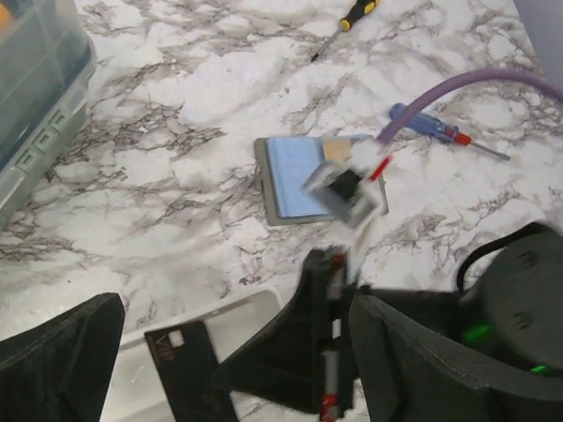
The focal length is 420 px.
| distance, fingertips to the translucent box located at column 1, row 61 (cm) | 22.5 |
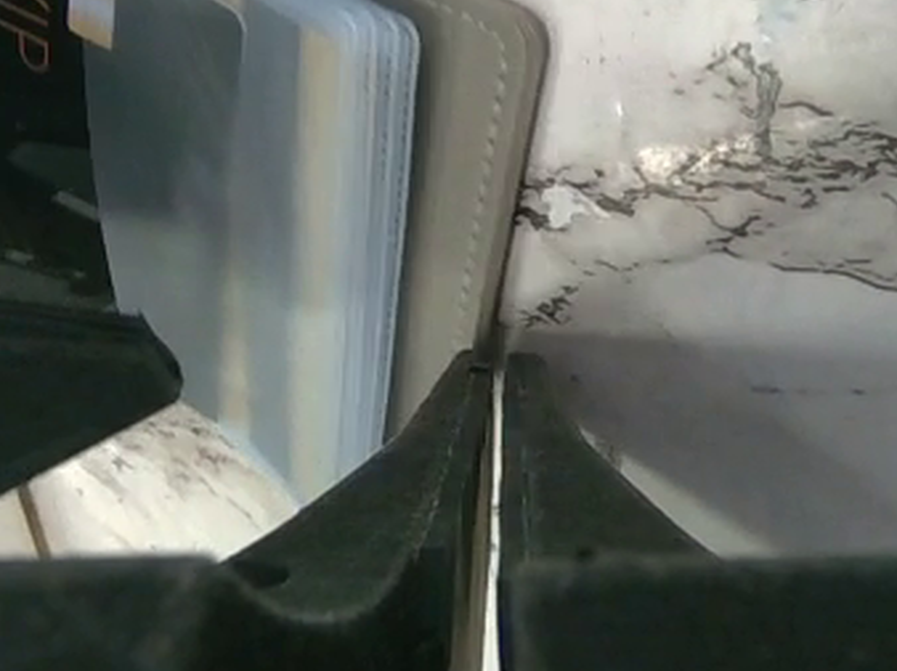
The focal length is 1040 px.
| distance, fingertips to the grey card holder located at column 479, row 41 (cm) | 4.8 |
